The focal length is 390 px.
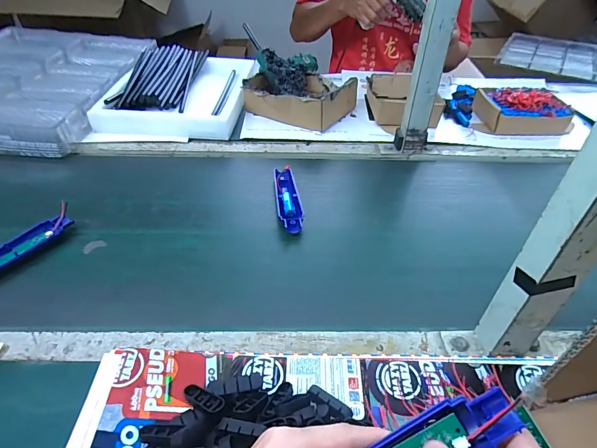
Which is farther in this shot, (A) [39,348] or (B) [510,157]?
(B) [510,157]

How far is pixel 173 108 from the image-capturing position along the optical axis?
0.852 metres

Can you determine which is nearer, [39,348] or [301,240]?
[39,348]

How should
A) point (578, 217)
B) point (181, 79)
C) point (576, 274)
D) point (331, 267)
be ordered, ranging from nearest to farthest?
point (578, 217) < point (576, 274) < point (331, 267) < point (181, 79)

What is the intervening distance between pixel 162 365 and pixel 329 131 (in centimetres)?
58.4

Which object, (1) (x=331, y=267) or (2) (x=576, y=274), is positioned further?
(1) (x=331, y=267)

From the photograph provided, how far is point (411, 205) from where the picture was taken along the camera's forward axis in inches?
26.58

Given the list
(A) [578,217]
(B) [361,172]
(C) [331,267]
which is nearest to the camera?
(A) [578,217]

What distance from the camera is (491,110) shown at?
845 millimetres

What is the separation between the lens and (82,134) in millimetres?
785

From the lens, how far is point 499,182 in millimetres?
695

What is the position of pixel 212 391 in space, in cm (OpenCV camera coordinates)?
(-8.3, 16.3, 37.5)

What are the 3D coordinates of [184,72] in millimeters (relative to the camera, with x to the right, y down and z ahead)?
(-273, -364, 924)

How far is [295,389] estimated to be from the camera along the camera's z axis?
39.4 cm

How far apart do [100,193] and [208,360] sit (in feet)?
1.374

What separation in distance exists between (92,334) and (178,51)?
779 mm

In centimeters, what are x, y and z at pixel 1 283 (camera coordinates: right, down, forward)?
(-39.3, 7.8, 51.1)

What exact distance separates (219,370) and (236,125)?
560 mm

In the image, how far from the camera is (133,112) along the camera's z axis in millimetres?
804

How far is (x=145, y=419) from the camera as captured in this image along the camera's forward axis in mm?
371

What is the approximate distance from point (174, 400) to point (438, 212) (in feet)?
1.605

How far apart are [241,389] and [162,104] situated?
0.674 m

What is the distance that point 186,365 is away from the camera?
409 mm
